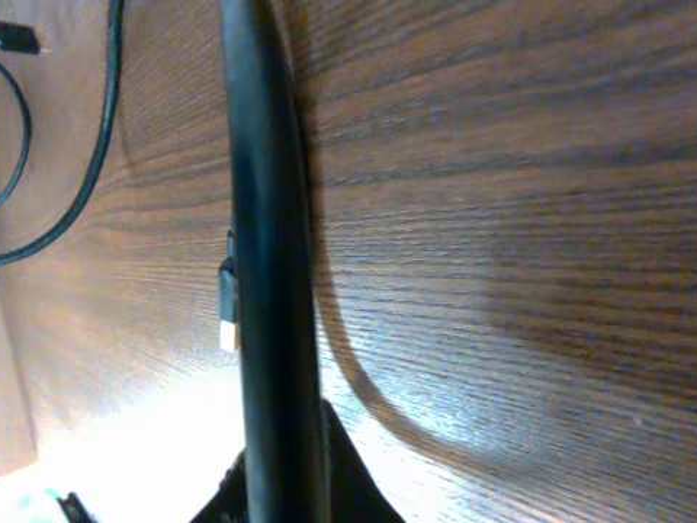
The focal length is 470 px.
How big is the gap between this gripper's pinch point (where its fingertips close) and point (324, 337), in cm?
4.4

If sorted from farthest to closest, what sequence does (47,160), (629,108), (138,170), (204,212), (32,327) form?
1. (32,327)
2. (47,160)
3. (138,170)
4. (204,212)
5. (629,108)

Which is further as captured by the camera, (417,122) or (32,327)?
(32,327)

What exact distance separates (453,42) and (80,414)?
1.629 feet

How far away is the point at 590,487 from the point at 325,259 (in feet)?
0.250

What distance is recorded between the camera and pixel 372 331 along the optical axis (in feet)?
0.399

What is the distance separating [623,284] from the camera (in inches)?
3.09

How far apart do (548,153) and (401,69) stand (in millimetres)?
36

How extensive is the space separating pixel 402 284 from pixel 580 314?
0.038 meters

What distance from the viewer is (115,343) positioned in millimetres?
301

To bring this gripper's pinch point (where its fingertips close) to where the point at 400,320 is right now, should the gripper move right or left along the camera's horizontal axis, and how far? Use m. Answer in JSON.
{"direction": "right", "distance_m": 0.021}

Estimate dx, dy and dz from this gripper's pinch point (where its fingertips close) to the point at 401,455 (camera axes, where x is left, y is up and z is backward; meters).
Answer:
(-0.023, -0.015, -0.029)

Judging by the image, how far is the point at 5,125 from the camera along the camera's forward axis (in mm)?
449

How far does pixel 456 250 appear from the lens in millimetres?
99

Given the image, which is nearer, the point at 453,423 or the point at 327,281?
the point at 453,423

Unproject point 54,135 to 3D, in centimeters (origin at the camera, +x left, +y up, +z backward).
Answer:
(20.9, 9.0, -31.5)

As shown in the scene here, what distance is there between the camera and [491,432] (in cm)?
10.2

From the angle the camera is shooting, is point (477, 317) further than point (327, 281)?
No

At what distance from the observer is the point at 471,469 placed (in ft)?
0.354

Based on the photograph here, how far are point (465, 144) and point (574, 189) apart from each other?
0.072 feet

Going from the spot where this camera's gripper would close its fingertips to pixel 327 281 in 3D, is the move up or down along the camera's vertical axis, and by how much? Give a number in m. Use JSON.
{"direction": "up", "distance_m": 0.029}

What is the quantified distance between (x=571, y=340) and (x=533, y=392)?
0.55 inches

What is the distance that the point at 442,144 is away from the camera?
9.6 centimetres

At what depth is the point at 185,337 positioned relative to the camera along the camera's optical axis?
0.212m

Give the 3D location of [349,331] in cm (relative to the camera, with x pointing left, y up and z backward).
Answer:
(0.0, -1.9, -12.8)

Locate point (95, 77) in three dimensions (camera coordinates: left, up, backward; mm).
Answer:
(132, 96, -233)

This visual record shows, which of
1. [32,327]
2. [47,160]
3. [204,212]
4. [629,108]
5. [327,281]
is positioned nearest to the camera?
[629,108]
